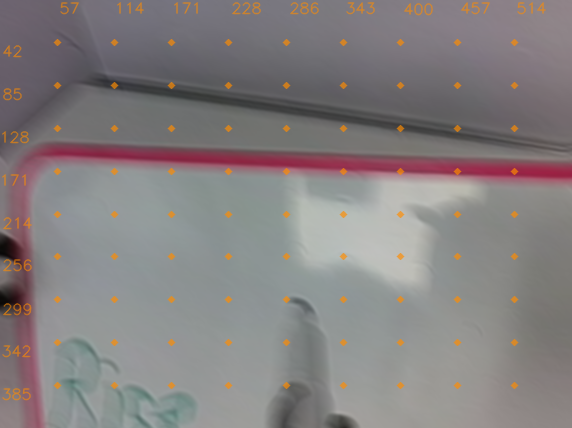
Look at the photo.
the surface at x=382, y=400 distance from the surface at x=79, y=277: 13.0cm
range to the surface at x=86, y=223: 25.1cm
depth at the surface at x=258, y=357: 24.2cm
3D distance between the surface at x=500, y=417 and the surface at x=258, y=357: 9.3cm
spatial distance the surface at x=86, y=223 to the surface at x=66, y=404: 8.6cm
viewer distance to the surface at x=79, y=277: 25.7cm
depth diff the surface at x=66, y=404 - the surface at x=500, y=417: 4.7cm
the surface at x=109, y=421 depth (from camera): 26.5cm
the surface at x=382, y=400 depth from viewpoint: 23.3cm
